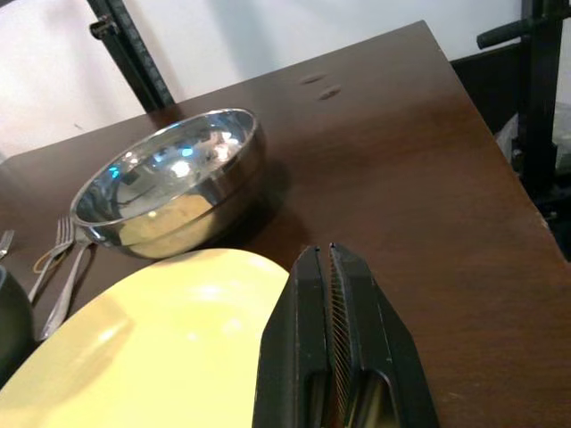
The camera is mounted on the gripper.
1. how far is pixel column 28, row 286 from pixel column 361, row 286 in real life
Round it.
37 centimeters
2. From this vantage point, how far off is pixel column 157, row 323? Round it.
23 centimeters
3. Estimate depth: pixel column 557, row 298. Round it.
16 centimeters
4. Determine the distance from pixel column 557, row 298 to pixel column 244, row 234. Round it.
19 centimeters
5. Quick one: pixel column 361, row 286 or pixel column 102, row 349, which is farther out from the camera?
pixel column 102, row 349
6. Compare the depth of pixel column 244, row 234 and pixel column 393, row 94; which is closer to the camera?
pixel column 244, row 234
7. How far from the camera would you say pixel column 28, row 286 is? Round it.
34 centimeters
8. How far is it from pixel column 393, row 94 over to pixel column 102, row 349? Round it.
35 centimeters
